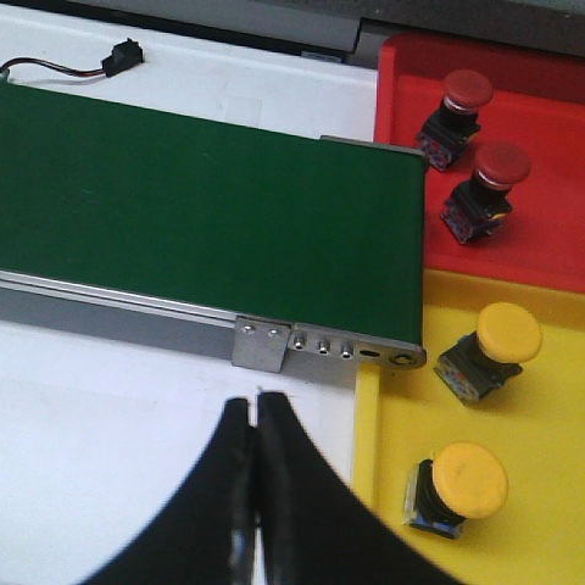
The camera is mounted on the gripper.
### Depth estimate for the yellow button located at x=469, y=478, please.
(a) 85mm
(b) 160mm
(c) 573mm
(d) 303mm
d

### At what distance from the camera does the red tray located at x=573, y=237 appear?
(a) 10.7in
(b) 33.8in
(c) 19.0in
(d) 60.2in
c

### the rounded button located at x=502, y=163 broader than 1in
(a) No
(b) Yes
b

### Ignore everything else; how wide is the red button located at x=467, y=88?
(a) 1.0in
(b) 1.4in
b

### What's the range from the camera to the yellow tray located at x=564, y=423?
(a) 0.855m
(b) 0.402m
b

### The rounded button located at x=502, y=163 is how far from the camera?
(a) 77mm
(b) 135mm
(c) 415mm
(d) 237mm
c

